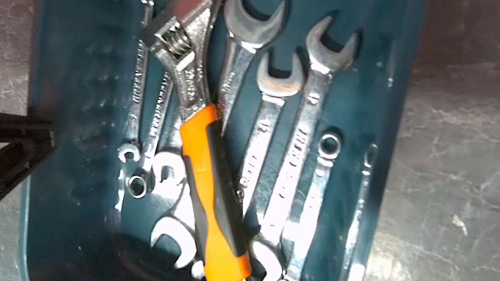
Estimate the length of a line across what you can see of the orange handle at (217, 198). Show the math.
Actual size ≈ 2.5 cm
Opposite edges: (193, 203), (235, 195)
Apparent size = sqrt((235 - 193)^2 + (203 - 195)^2) = 43 px
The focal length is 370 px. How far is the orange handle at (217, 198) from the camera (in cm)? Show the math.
Distance from the camera = focal length * actual size / apparent size = 370 * 2.5 / 43 = 21.5 cm
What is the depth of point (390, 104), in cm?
13.5
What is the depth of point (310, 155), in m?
0.205
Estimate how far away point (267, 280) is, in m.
0.219
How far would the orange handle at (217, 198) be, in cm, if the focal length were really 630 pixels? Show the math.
Distance from the camera = focal length * actual size / apparent size = 630 * 2.5 / 43 = 36.6 cm
